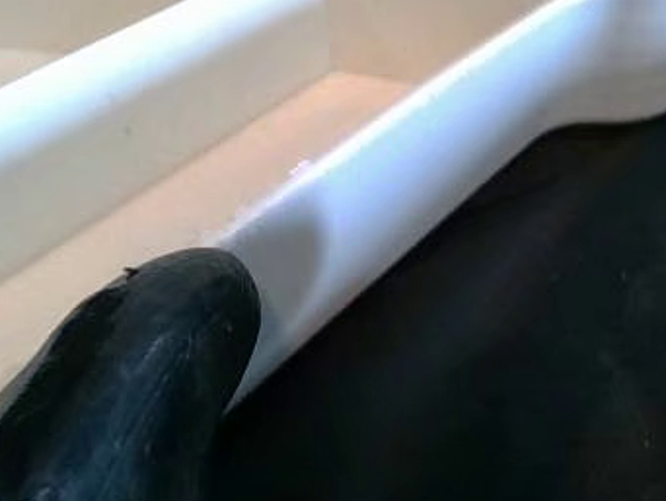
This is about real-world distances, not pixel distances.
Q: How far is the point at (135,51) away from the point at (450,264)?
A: about 2.9 inches
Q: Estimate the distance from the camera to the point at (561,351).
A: about 5.2 inches
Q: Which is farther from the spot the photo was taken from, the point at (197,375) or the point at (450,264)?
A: the point at (450,264)
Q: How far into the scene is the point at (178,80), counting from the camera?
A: about 6.5 inches
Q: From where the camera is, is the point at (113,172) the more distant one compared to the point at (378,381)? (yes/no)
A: yes
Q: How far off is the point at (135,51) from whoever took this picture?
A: about 6.1 inches
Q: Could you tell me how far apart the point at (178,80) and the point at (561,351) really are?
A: about 3.7 inches
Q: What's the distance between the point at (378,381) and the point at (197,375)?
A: about 2.2 inches
